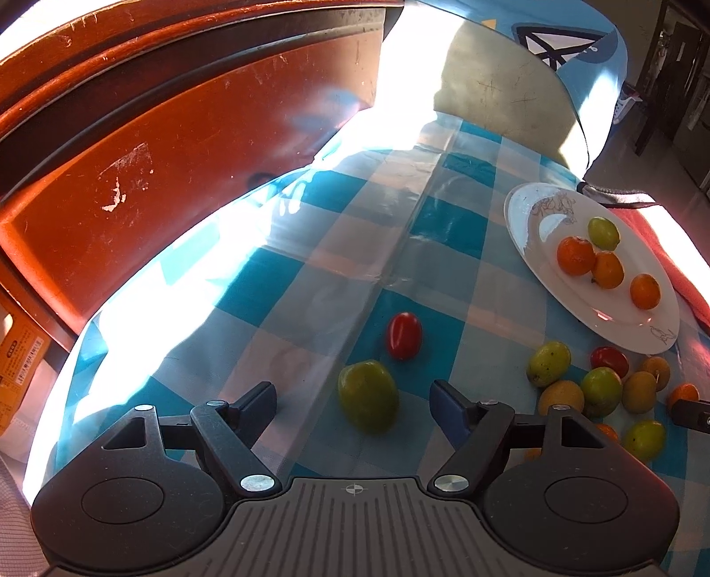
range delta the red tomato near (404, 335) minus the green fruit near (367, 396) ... 28 millimetres
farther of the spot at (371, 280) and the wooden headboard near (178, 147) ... The spot at (371, 280)
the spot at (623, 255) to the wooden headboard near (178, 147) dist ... 384 millimetres
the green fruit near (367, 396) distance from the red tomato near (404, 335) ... 43 millimetres
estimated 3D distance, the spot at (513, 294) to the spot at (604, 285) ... 90 millimetres
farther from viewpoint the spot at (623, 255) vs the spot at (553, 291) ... The spot at (623, 255)
